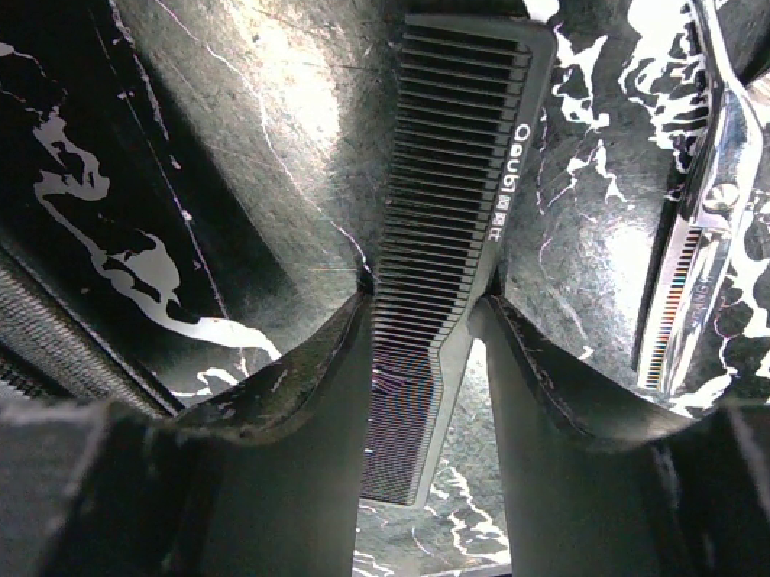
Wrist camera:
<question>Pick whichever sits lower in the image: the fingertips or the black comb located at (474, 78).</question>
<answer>the fingertips</answer>
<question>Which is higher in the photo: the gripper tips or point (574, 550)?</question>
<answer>the gripper tips</answer>
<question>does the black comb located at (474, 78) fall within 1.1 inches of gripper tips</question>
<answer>no</answer>
